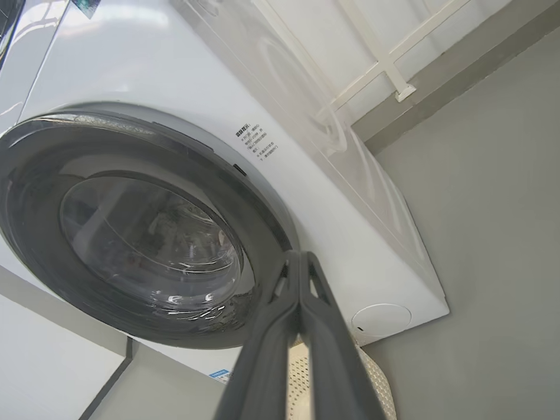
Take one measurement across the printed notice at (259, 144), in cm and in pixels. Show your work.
Physical size ≈ 4.6 cm
Edge pixels: (244, 125), (269, 156)
Apparent size = √((269 − 244)² + (156 − 125)²) = 40 px
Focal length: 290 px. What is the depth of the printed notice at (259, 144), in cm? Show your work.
Depth = focal length × physical size ÷ apparent size = 290 × 4.6 ÷ 40 = 33.4 cm
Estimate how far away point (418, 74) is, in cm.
110.3
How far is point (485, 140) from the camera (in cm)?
74.4
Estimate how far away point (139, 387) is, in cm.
129.7
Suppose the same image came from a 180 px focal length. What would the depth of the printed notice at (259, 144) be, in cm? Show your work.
Depth = focal length × physical size ÷ apparent size = 180 × 4.6 ÷ 40 = 20.7 cm
